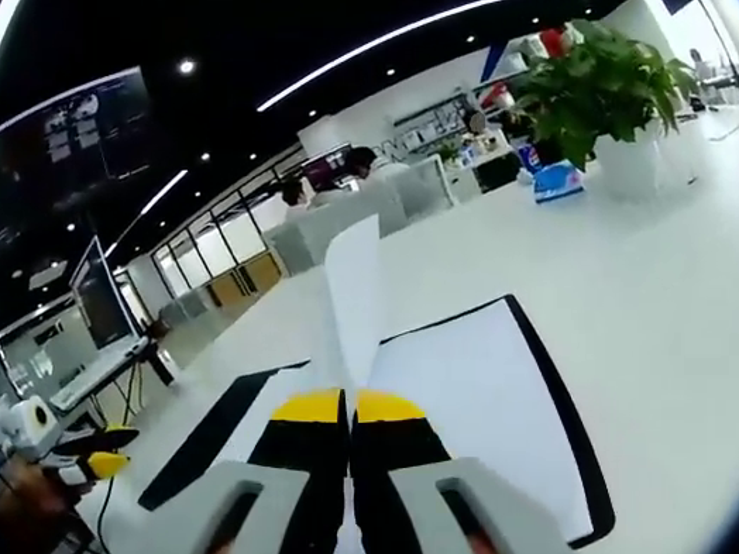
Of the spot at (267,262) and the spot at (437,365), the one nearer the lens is the spot at (437,365).
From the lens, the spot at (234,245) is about one hundred ninety-eight inches away.
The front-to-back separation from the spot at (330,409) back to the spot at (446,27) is one hundred twenty-five inches.
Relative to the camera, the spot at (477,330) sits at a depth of thirteen inches.
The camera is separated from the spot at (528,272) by fifteen inches.
